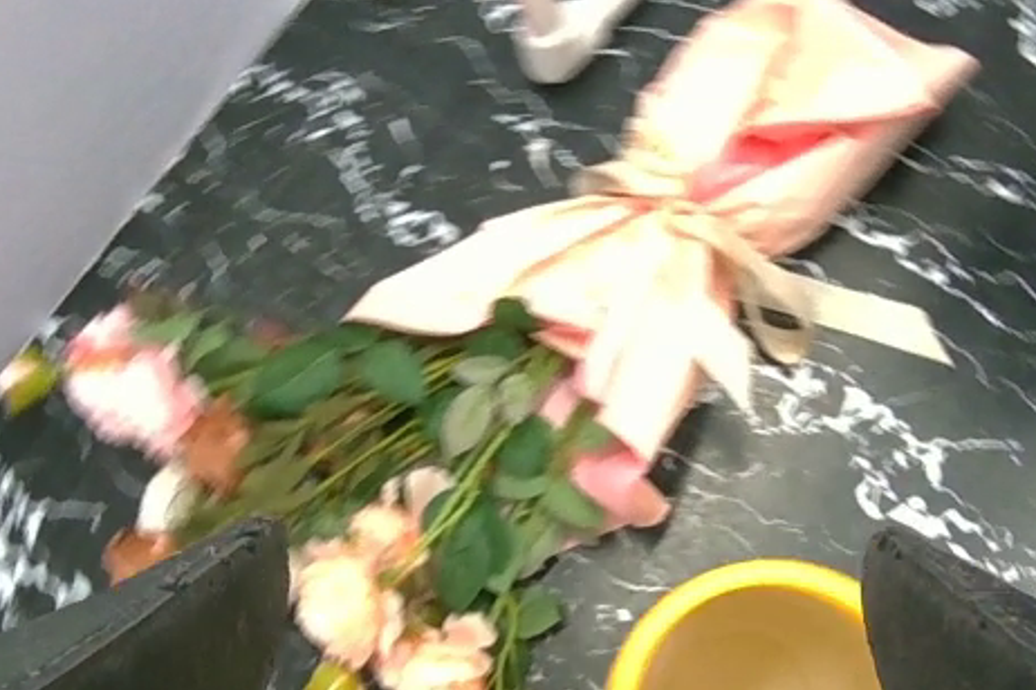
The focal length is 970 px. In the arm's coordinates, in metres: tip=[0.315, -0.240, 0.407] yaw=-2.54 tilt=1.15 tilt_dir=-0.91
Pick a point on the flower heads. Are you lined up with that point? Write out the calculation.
Flower heads: at (346, 601)
Spot straight below the gripper: (681, 649)
Error right in the image: about -0.154 m
Error up in the image: about 0.020 m
Image right, in the arm's axes = (cos(yaw), sin(yaw)) = (cos(-2.54), sin(-2.54)) = (-0.824, -0.566)
Image up, in the arm's axes = (-sin(yaw), cos(yaw)) = (0.566, -0.824)
Move = error right * image right + error up * image up = -0.154 * (-0.824, -0.566) + 0.020 * (0.566, -0.824) = (0.138, 0.071) m
Goal = tip + move = (0.315, -0.240) + (0.138, 0.071) = (0.453, -0.169) m
Distance to move = sqrt(0.138^2 + 0.071^2) = 0.155 m
Lined up (within 0.02 m)? 0.155 >= 0.02, so no
